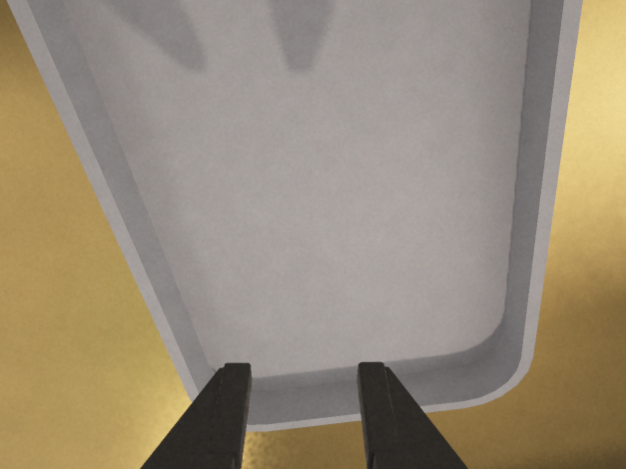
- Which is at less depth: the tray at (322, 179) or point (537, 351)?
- the tray at (322, 179)
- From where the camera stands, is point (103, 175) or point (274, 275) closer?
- point (103, 175)
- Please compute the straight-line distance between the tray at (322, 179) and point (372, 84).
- 46mm
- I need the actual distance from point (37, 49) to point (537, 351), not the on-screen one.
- 287mm
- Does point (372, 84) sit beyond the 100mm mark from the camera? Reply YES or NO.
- YES
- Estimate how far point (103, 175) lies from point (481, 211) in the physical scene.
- 166mm
